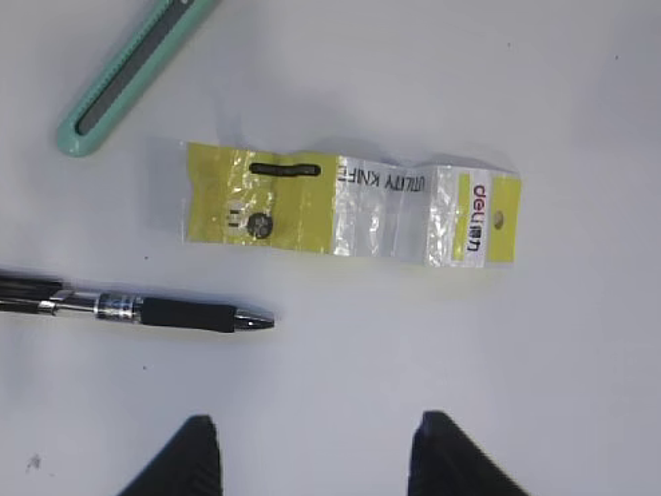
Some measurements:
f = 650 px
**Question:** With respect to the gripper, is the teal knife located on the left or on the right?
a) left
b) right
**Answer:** a

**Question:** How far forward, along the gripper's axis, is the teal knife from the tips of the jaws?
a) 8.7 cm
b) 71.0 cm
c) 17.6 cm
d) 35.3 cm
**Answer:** c

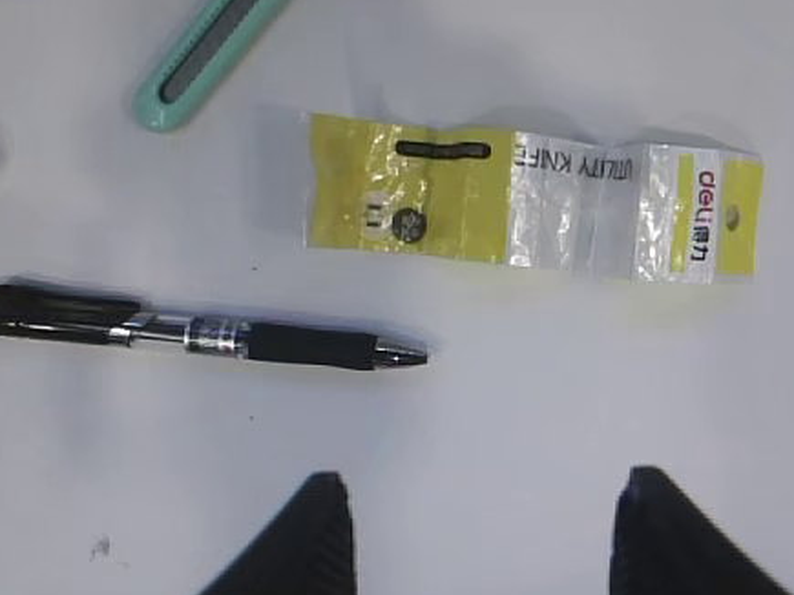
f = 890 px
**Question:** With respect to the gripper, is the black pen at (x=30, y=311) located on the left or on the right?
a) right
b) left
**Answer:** b

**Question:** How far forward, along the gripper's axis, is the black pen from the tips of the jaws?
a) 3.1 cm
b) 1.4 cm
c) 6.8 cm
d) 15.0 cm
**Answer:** d

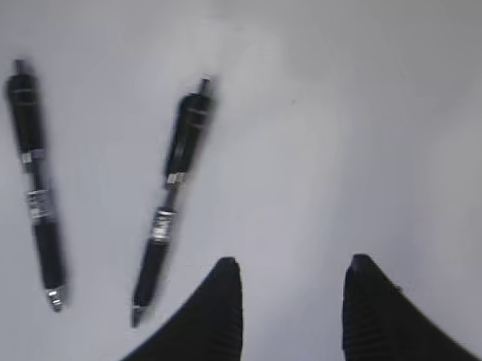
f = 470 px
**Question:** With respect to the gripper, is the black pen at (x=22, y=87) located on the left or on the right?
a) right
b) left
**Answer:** b

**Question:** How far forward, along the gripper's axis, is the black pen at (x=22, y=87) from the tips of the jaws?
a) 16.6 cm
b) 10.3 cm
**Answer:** a

